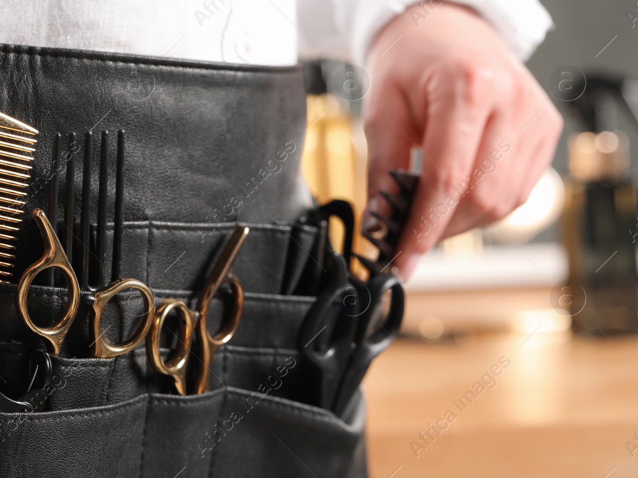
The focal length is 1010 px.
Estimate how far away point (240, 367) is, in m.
0.538
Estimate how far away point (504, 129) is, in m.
0.592
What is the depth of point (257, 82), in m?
0.524
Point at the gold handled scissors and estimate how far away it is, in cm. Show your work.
Position in the image: (199, 322)
Opposite edges: (173, 379), (247, 227)
Apparent span = sqrt((247 - 173)^2 + (379 - 227)^2) = 169 px
Real span ≈ 8.5 cm
Depth = focal length * real span / apparent span = 1010 * 8.5 / 169 = 50.8 cm
